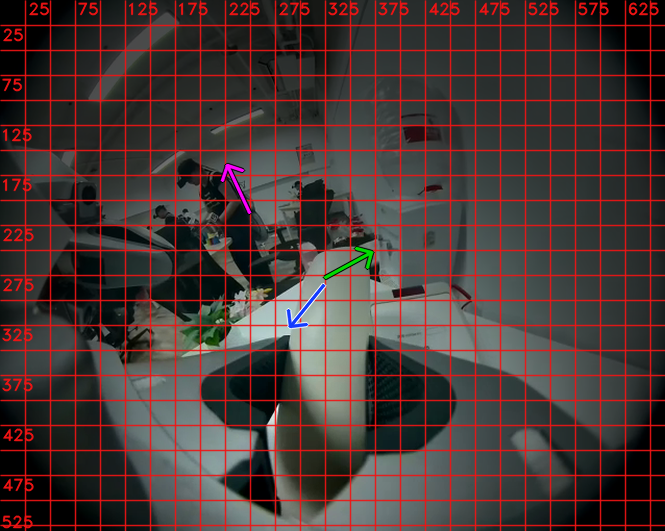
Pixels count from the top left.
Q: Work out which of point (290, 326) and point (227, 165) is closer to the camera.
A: Point (290, 326)
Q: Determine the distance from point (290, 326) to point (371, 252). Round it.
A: 82 centimeters
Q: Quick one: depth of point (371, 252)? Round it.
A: 100 centimeters
